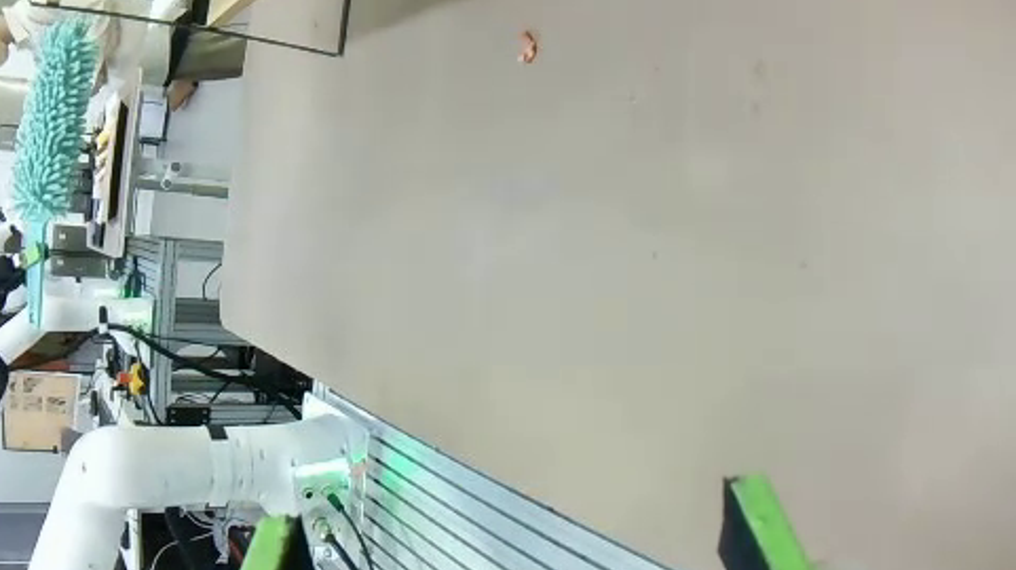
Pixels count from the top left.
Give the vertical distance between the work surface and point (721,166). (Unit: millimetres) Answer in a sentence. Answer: Measured up from the work surface, point (721,166) is at 0 mm.
